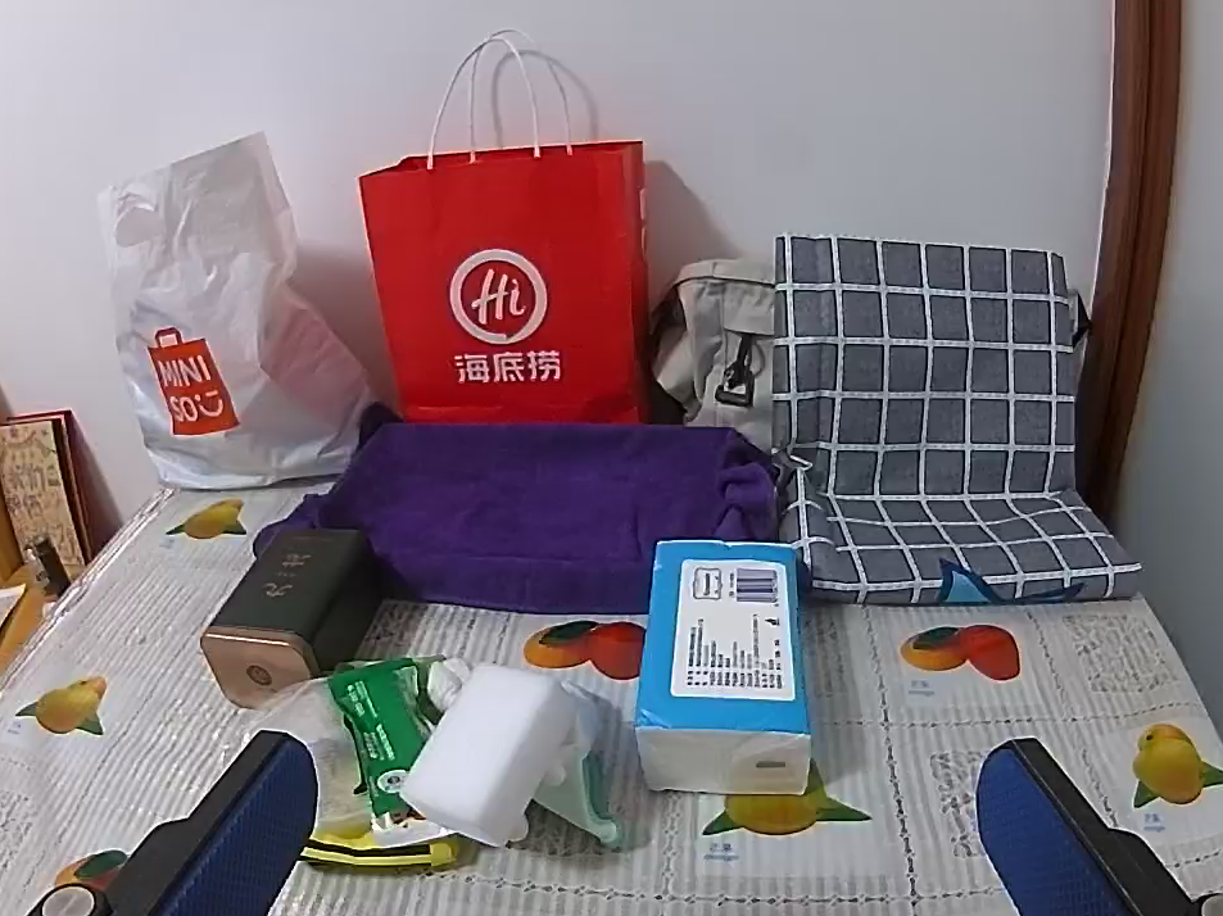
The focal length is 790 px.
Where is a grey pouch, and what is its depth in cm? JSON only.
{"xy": [712, 327], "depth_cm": 66.6}
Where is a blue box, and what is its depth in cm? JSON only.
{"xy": [720, 721], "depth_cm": 38.0}
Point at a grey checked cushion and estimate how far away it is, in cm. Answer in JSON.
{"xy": [920, 362], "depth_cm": 59.9}
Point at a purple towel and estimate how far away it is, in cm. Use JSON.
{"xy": [542, 518], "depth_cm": 63.0}
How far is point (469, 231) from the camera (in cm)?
61.4
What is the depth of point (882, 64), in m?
0.62
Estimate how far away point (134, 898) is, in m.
0.07
